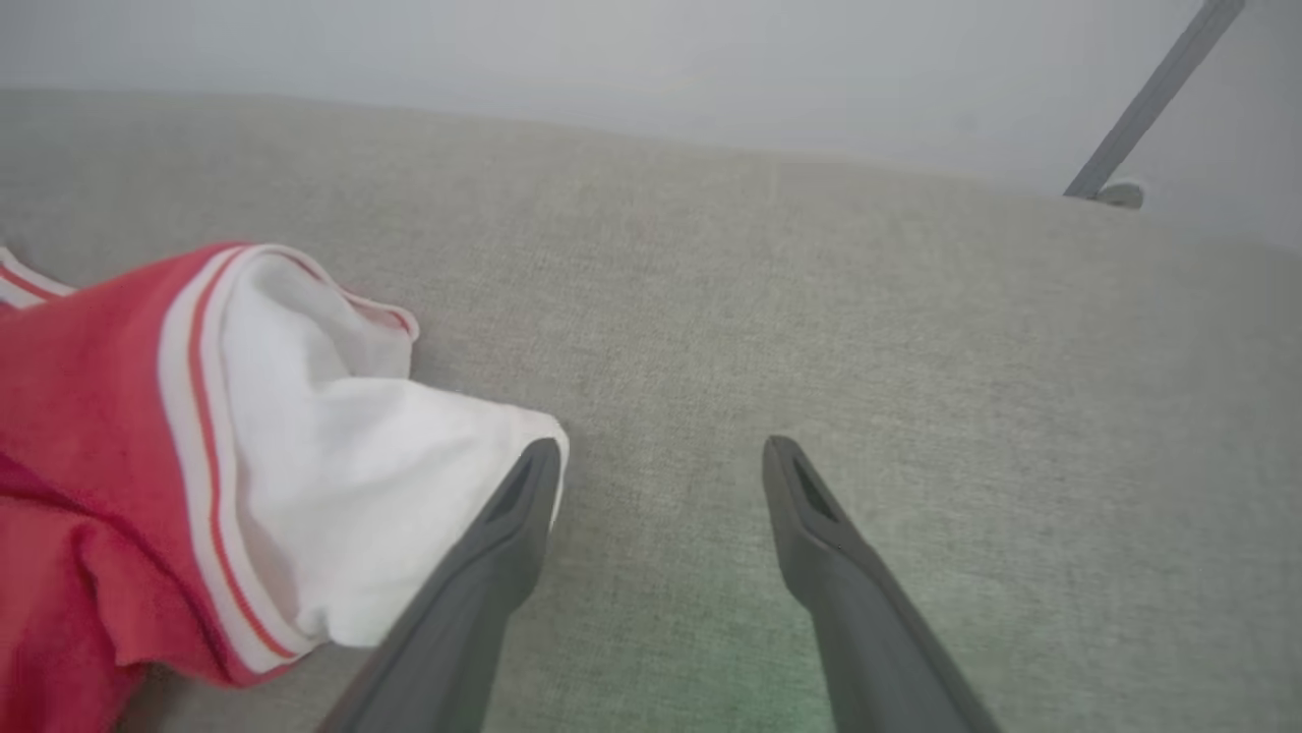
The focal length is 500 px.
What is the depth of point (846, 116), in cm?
40.5
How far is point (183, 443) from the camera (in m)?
0.105
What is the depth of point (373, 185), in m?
0.238
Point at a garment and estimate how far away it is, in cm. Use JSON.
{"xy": [250, 482], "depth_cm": 10.5}
